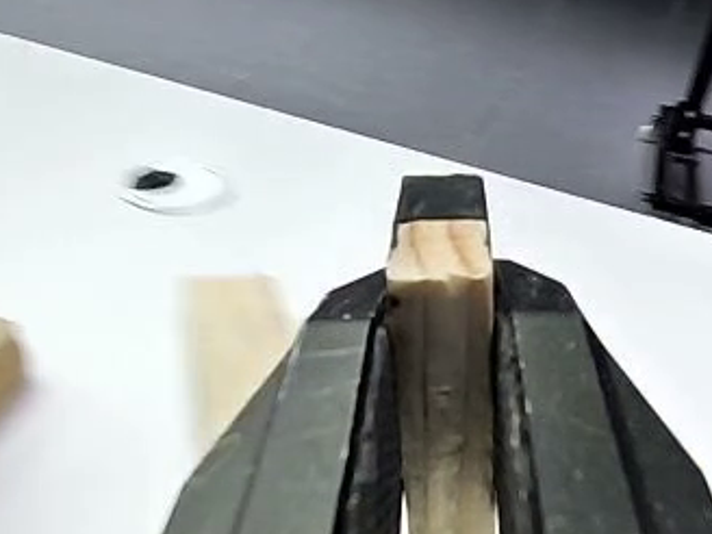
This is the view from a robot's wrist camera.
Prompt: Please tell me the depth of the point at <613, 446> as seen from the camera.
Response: 0.062 meters

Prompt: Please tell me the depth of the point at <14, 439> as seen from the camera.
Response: 0.246 meters

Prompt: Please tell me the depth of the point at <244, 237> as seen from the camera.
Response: 0.375 meters

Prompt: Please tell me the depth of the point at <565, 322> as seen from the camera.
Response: 0.079 meters

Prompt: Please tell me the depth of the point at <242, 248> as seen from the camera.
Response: 0.367 meters

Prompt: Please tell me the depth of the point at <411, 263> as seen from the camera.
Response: 0.084 meters

